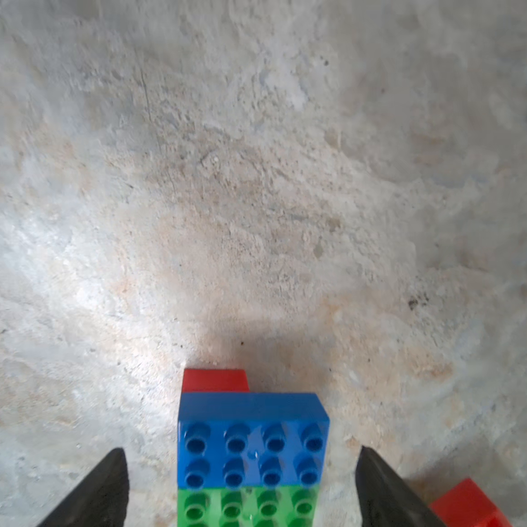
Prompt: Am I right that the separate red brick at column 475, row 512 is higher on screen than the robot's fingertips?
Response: No.

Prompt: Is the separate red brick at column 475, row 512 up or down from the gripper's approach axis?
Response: Down.

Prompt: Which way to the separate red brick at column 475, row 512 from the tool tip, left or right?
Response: Right.

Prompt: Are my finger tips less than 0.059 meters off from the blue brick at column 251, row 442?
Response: Yes.

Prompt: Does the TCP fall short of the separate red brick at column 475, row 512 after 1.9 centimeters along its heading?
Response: Yes.

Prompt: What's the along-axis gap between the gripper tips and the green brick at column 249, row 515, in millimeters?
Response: Approximately 15 millimeters.

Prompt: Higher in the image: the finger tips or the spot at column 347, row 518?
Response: The finger tips.

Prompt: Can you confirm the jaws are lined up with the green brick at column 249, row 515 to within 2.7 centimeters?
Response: No.

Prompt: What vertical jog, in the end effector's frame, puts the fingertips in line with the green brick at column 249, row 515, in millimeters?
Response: 56 millimeters down.

